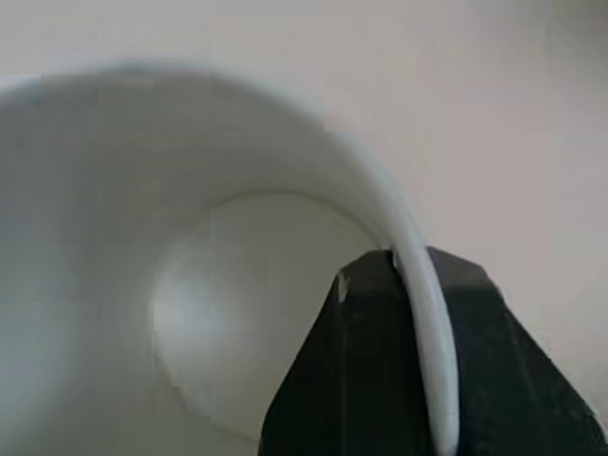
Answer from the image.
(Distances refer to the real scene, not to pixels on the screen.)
From the point at (374,277) to the point at (234,316) it is 66mm.
Looking at the point at (183,362) and the point at (490,332), the one further back is the point at (183,362).
Seen from the camera, the point at (545,400) lies at a depth of 63mm.
The nearer to the camera, of the point at (220,389) and the point at (374,277), is the point at (374,277).
The nearer to the camera, of the point at (559,426) and the point at (234,316), is the point at (559,426).
